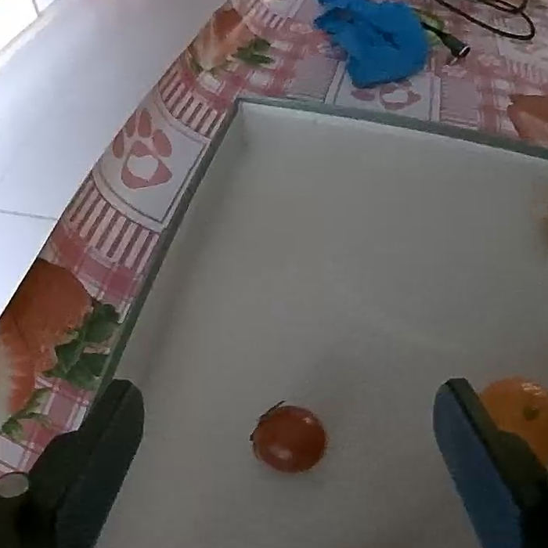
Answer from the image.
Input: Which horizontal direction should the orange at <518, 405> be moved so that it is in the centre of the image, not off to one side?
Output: left
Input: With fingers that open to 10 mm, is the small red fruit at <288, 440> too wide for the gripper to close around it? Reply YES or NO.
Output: YES
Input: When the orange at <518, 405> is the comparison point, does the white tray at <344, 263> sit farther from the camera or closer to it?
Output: farther
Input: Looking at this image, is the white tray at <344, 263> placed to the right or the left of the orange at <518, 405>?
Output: left
